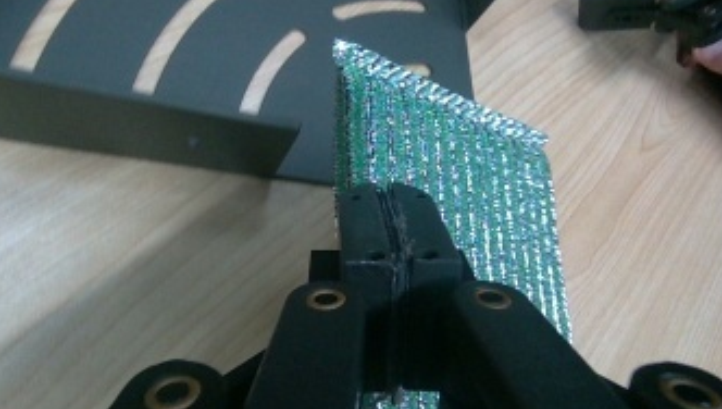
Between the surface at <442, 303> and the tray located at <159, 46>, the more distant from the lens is the tray located at <159, 46>.
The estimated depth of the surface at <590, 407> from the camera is 5.3 centimeters.
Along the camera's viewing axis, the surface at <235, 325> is 16.2 centimeters out.
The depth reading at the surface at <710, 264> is 27.5 centimeters.
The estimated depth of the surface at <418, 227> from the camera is 9.2 centimeters.
